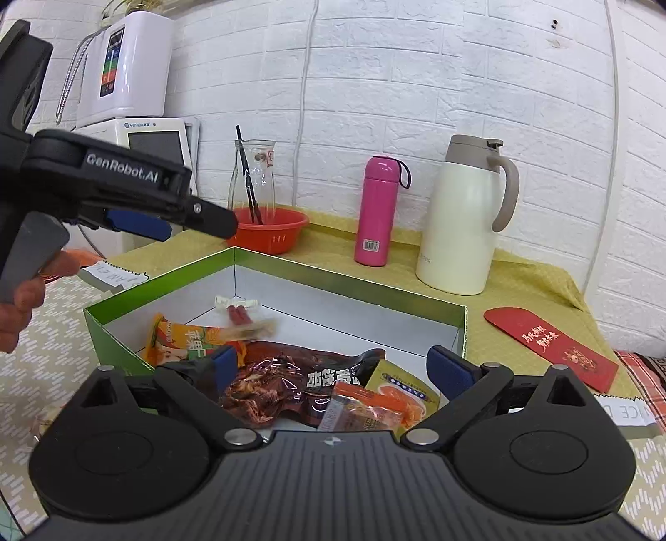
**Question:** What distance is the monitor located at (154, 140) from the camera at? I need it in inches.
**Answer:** I'd say 23.2 inches.

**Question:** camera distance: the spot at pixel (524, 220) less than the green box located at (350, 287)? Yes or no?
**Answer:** no

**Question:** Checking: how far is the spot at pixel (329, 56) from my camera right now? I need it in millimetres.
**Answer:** I'd say 540 millimetres.

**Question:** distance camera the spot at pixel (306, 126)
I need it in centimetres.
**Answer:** Roughly 60.8 centimetres from the viewpoint.

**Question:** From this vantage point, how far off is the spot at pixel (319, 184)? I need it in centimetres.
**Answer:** I'd say 63.9 centimetres.

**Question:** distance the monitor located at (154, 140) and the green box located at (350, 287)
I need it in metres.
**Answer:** Just about 0.603 metres.

